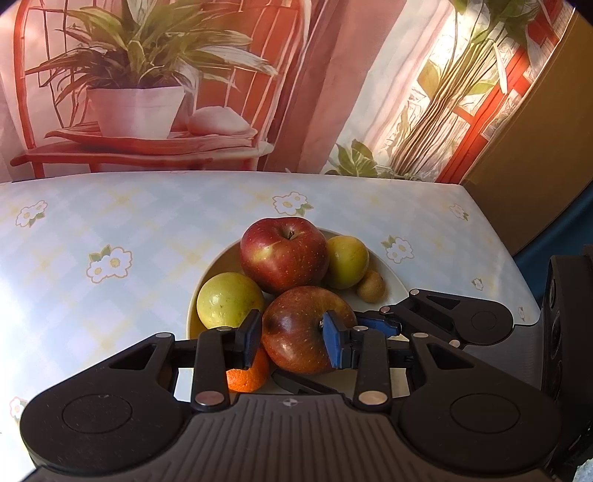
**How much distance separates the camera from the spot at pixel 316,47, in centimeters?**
The camera is separated from the spot at pixel 316,47 by 29.4 centimeters.

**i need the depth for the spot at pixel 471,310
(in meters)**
The spot at pixel 471,310 lies at roughly 0.154 meters from the camera.

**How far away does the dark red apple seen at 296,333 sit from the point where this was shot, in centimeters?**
The distance from the camera to the dark red apple seen at 296,333 is 16.2 centimeters.

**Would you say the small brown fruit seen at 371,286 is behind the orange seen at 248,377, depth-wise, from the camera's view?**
Yes

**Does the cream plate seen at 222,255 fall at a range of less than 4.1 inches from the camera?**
No

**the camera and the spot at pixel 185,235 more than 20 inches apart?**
No

